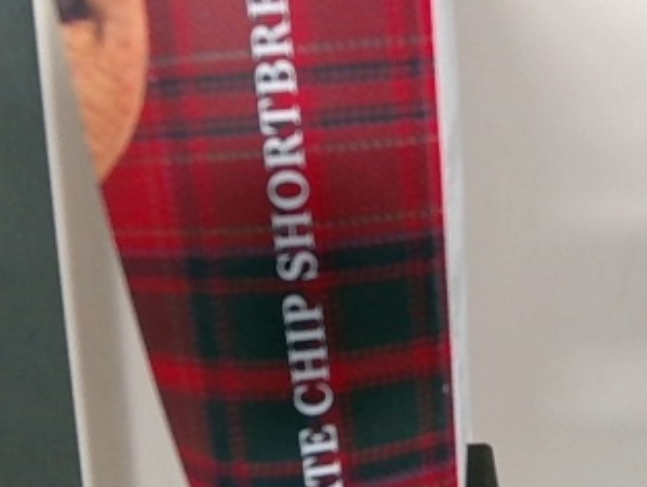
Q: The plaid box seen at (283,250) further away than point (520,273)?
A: No
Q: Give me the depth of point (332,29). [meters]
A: 0.073 meters
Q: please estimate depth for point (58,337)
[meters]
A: 0.231 meters
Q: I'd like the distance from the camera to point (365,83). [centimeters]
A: 7.5 centimeters
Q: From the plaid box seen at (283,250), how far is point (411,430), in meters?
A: 0.025 meters
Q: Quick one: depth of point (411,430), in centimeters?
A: 8.8 centimeters
